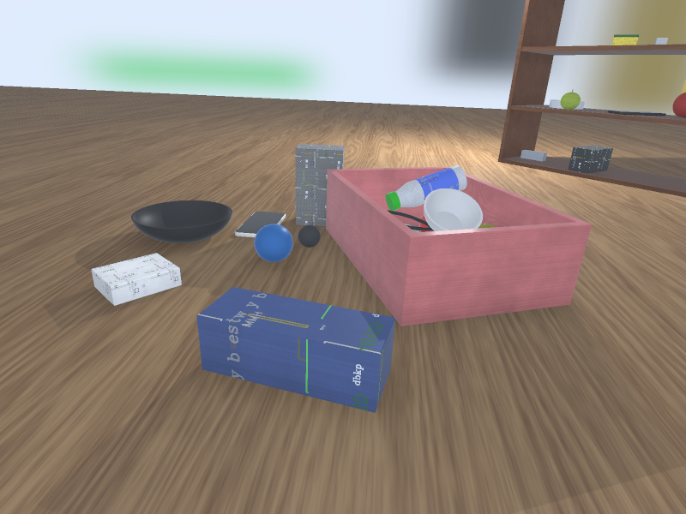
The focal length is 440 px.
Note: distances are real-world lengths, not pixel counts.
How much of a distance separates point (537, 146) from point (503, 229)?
6.027 feet

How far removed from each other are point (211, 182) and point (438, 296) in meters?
0.858

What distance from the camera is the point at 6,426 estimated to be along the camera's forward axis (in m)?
0.377

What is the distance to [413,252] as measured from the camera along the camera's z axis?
1.690 ft

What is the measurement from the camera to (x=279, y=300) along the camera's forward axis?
46.6 cm

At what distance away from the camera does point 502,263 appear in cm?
56.0

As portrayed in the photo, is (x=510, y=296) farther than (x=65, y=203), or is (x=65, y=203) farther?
(x=65, y=203)

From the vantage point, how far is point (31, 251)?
2.375 feet

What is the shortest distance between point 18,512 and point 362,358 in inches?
10.69

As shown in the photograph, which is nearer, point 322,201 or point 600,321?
point 600,321

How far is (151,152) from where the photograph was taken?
159.6cm

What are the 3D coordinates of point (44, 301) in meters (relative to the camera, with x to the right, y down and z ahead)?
(-0.390, 0.059, 0.574)

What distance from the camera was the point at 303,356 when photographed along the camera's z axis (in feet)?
1.344

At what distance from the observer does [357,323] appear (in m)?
0.429

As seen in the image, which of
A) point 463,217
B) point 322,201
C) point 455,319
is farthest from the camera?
point 322,201

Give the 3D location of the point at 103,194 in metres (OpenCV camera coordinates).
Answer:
(-0.573, -0.149, 1.052)

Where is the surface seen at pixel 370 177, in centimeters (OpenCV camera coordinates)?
(5.4, -15.5, 85.9)

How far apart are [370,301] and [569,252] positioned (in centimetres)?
27.3

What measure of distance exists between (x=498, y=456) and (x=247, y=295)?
0.284 meters

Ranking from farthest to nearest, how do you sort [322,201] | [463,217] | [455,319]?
[322,201] > [463,217] > [455,319]

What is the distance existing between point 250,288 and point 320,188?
30.9 centimetres

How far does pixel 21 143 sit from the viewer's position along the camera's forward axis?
65.17 inches
